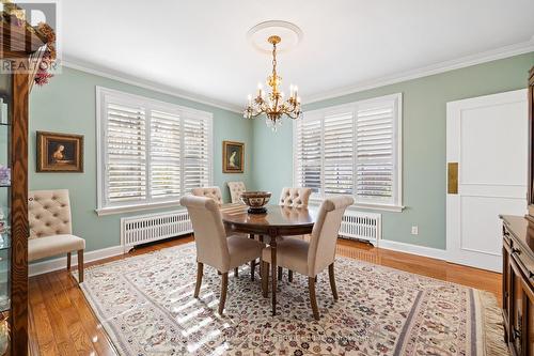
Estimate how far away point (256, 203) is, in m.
2.672
